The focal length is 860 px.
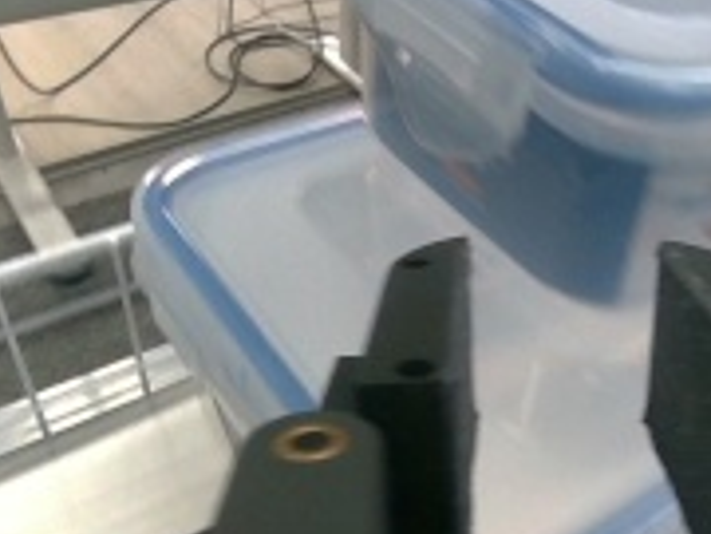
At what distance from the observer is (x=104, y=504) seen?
7.95 inches

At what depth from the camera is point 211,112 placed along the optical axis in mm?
1840

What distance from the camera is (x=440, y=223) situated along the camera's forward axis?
17.5 cm

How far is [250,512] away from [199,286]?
0.310 feet

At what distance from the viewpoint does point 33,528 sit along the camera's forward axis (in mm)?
198

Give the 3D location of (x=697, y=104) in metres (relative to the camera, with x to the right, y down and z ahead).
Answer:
(0.053, -0.026, 0.129)

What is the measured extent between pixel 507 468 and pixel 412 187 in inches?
2.90

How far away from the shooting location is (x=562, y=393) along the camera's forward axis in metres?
0.140

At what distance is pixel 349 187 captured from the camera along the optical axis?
0.183m

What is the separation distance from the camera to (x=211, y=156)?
0.188 meters

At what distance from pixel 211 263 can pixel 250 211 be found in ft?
0.055

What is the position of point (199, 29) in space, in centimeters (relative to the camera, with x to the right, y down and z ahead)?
(-34.4, -54.1, 210.0)

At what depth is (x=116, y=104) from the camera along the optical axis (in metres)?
1.848

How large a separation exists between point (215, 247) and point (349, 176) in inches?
1.36

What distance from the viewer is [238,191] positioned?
0.596ft

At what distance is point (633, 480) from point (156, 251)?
0.320 ft

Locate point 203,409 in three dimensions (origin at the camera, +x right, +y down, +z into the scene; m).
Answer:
(-0.037, 0.036, 0.223)
